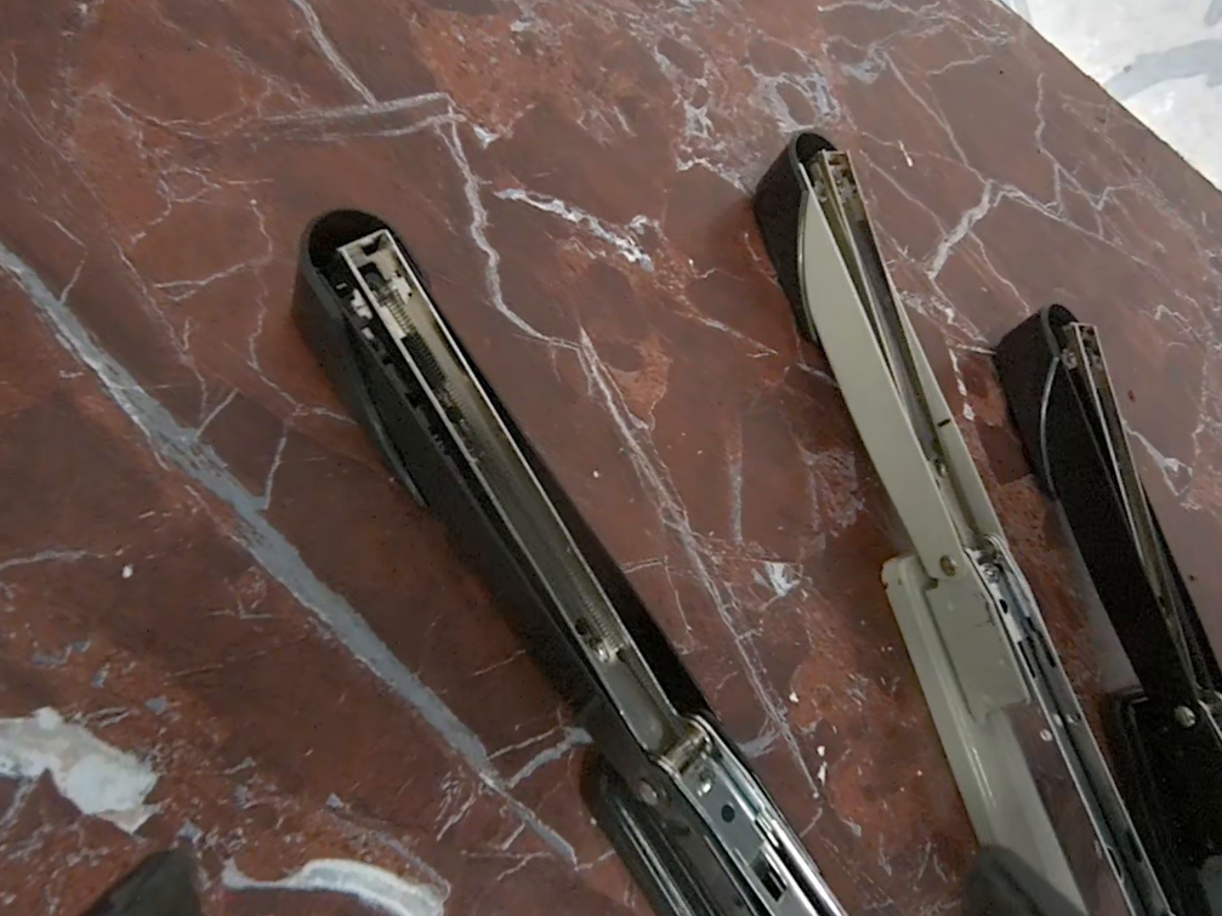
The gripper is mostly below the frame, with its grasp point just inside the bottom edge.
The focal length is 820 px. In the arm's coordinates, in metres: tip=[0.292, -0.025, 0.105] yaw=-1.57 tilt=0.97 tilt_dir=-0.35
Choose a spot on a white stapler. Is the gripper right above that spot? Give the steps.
White stapler: pixel (897, 413)
Where the gripper would land: (363, 869)
Offset right in the picture ≈ 0.150 m
Offset up in the picture ≈ 0.118 m
Picture right, in the arm's axes = (cos(yaw), sin(yaw)) = (cos(-1.57), sin(-1.57)) = (0.001, -1.000)
Picture up, in the arm's axes = (-sin(yaw), cos(yaw)) = (1.000, 0.001)
Move = offset right * picture right + offset up * picture up = 0.150 * (0.001, -1.000) + 0.118 * (1.000, 0.001) = (0.118, -0.150) m
Goal = tip + move = (0.292, -0.025) + (0.118, -0.150) = (0.410, -0.175) m
Distance to move = sqrt(0.118^2 + (-0.150)^2) = 0.191 m
Lined up (within 0.02 m)? 0.191 >= 0.02, so no
